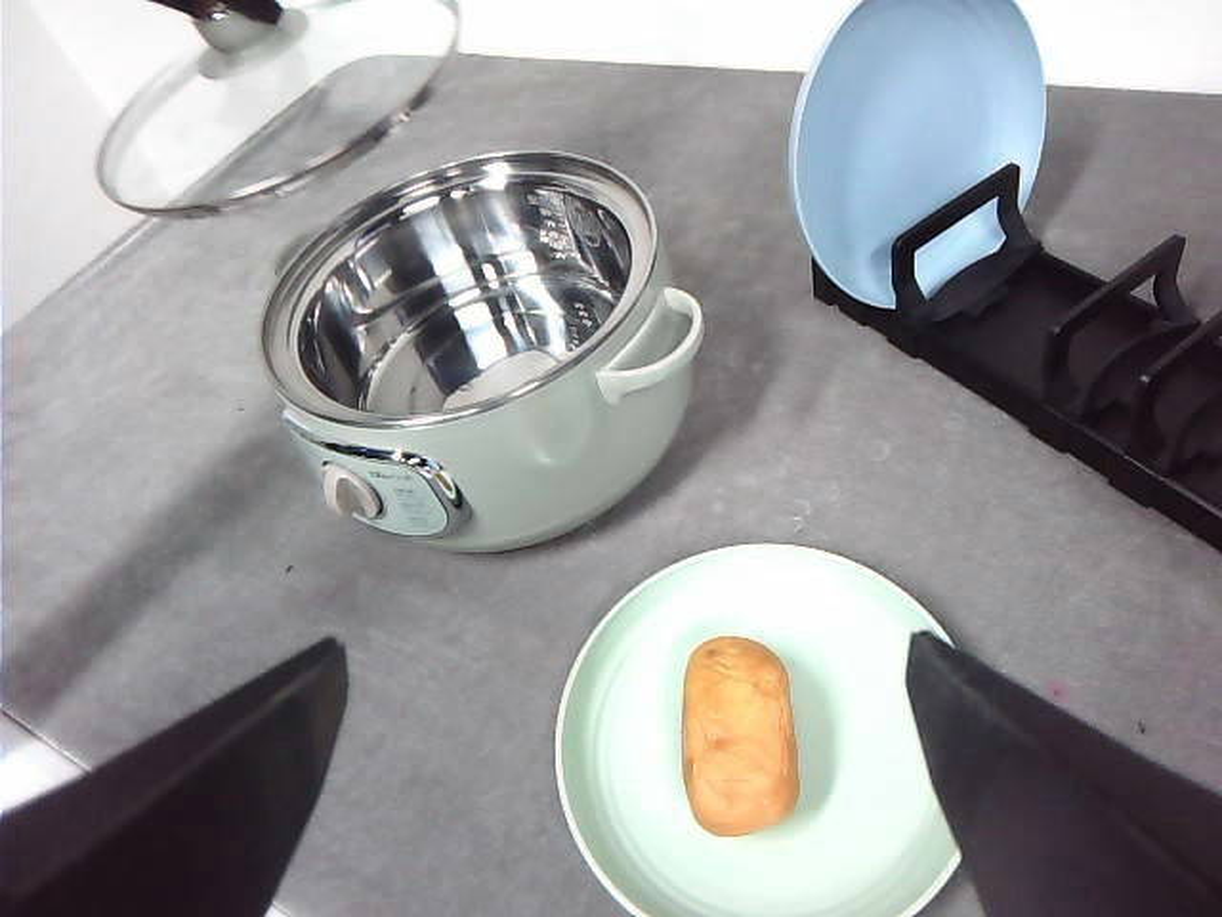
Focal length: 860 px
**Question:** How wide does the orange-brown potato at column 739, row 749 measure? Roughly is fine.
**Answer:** 0.05 meters.

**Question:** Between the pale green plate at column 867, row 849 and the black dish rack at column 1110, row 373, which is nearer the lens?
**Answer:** The pale green plate.

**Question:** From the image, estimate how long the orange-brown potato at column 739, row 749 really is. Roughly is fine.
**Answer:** 0.09 meters.

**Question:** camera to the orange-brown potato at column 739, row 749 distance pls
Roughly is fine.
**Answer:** 0.38 meters.

